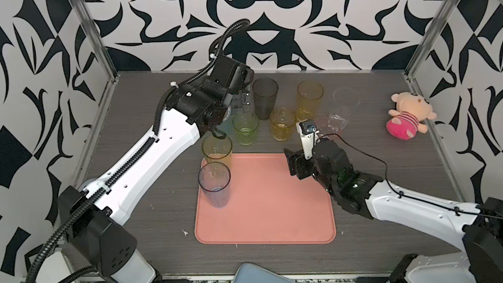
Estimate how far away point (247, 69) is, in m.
0.597
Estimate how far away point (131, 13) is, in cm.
108.9
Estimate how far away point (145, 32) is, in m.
1.143
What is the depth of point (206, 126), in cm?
54.1
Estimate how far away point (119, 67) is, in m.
1.286
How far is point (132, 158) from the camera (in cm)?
45.3
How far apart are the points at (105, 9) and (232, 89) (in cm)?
72.2
